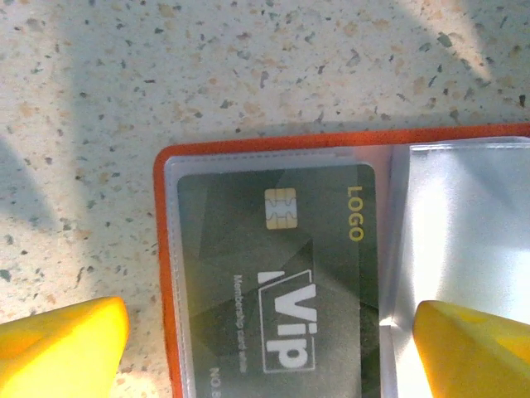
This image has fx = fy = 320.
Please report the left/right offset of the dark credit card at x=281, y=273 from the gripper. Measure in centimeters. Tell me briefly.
Maybe 0.3 centimeters right.

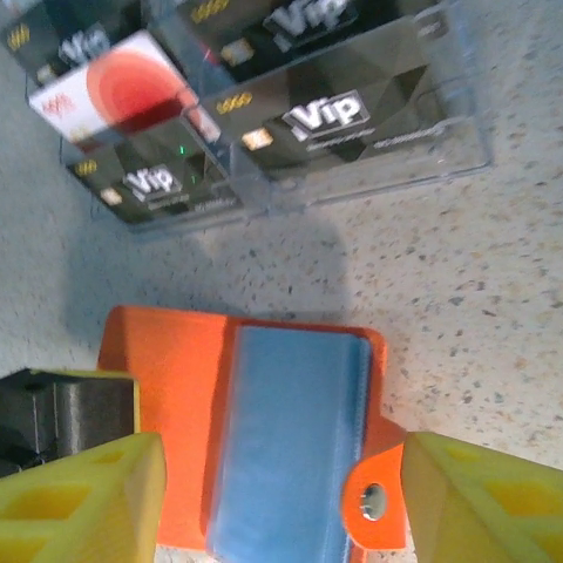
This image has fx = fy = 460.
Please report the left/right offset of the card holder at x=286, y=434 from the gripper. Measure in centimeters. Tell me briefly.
Maybe 0.2 centimeters right.

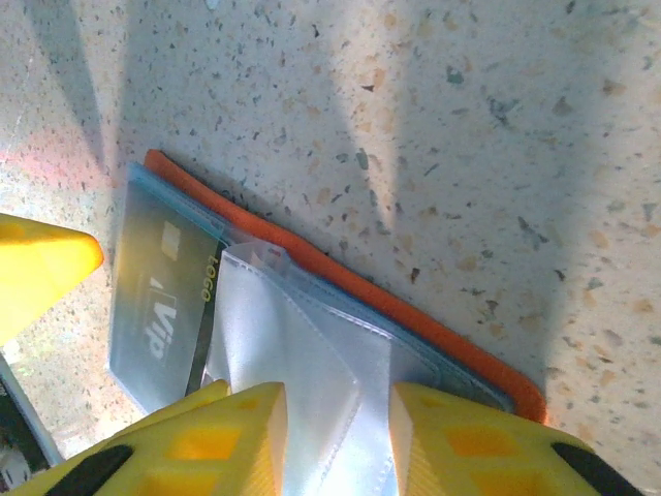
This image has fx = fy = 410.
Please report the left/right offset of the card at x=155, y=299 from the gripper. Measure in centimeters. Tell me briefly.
Maybe 6.4 centimeters left.

